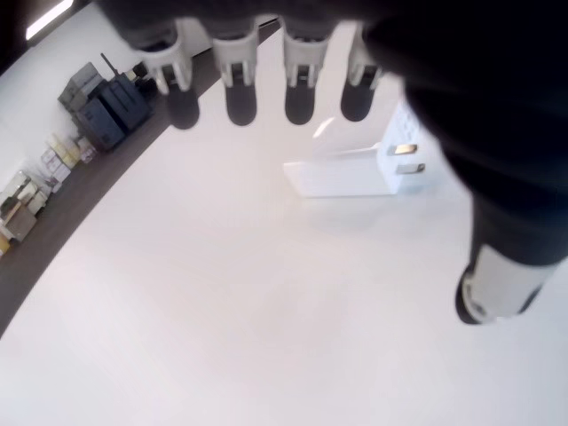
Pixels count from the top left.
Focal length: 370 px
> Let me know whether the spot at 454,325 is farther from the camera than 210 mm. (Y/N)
N.
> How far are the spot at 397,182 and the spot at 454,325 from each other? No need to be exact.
86 mm.
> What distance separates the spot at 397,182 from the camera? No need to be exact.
187 mm.
